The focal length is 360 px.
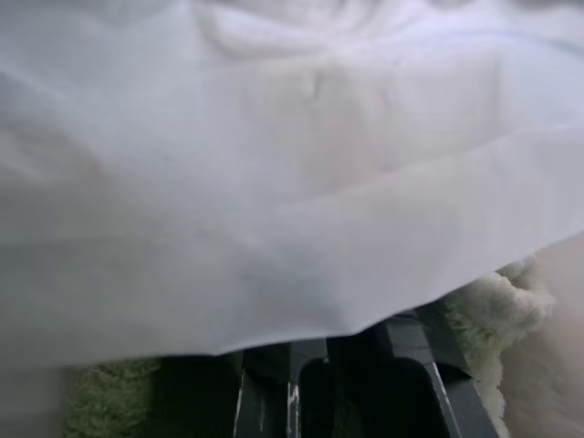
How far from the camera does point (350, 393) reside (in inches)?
2.57

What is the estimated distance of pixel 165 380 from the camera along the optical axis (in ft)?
0.235

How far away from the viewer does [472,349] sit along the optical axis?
0.074 m

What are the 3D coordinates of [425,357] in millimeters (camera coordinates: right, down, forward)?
(22, 22, 58)

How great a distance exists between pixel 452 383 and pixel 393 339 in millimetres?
10

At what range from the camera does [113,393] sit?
7.1cm

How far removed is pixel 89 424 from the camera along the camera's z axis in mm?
70

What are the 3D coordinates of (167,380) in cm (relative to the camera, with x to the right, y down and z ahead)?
(-2.4, 3.2, 7.2)

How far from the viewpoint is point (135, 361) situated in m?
0.073

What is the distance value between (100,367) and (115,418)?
10mm

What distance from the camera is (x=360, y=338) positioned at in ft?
0.209

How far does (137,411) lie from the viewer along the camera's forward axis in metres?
0.070

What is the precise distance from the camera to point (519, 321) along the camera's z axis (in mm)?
73

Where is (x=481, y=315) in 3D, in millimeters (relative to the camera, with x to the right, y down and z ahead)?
(39, 20, 74)
